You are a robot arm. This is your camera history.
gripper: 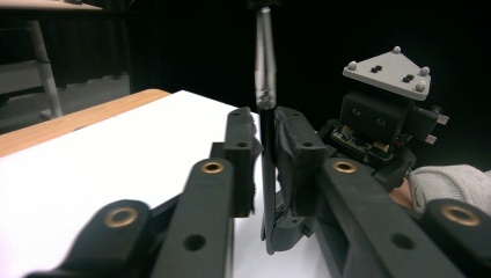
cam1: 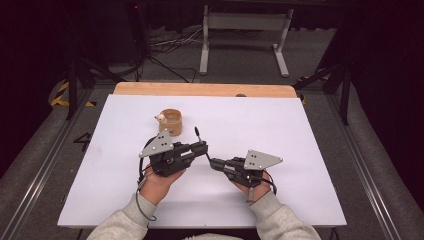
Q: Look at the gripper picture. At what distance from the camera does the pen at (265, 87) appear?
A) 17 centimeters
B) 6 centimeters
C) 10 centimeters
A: C)
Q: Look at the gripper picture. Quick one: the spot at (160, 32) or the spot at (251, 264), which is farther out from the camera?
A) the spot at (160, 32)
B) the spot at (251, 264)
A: A)
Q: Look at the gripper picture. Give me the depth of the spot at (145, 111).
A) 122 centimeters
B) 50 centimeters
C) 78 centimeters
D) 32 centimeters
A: B)
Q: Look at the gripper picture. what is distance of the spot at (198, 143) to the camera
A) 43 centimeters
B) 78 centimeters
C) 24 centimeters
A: A)
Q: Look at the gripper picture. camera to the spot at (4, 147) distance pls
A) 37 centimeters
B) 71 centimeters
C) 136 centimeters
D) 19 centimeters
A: A)
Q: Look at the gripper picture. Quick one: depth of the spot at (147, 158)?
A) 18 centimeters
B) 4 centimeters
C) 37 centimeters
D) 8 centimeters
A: C)
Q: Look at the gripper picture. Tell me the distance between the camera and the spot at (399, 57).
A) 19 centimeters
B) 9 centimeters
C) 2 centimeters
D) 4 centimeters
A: A)
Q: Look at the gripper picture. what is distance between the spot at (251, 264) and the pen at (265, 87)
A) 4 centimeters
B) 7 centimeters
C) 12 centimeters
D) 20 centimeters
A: D)
